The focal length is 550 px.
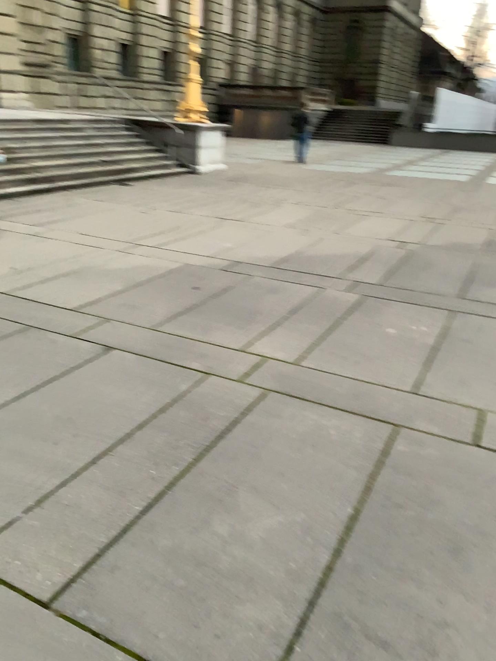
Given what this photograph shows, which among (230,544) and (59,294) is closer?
(230,544)

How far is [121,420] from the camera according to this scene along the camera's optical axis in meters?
2.76

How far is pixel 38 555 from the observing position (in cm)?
191

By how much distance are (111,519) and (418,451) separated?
1.45 m

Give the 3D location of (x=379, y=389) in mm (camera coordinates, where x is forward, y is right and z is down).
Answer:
(3197, 775, 389)

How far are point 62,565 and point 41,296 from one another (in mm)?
2931

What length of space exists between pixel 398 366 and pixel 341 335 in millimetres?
557

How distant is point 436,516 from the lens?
2199 mm

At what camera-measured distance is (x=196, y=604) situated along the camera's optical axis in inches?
69.2

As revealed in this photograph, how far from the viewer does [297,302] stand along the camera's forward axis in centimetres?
456

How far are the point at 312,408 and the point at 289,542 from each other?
102cm

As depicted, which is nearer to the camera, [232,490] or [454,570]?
[454,570]

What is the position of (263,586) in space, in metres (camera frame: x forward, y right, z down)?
(1.84, 0.06, 0.88)

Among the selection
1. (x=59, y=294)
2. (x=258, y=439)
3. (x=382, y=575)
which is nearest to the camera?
(x=382, y=575)

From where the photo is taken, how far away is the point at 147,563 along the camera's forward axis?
1.90m

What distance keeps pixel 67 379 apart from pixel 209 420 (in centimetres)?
92

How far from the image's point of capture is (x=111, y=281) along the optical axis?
4859 millimetres

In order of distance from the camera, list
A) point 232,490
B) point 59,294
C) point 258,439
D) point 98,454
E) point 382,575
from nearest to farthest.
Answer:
point 382,575 → point 232,490 → point 98,454 → point 258,439 → point 59,294

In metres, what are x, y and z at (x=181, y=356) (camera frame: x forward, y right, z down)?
(3.50, -0.42, 0.21)

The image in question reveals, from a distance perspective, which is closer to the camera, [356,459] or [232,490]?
[232,490]

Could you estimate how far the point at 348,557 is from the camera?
1976 mm

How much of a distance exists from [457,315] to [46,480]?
11.2 feet

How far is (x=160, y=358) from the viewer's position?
346 cm
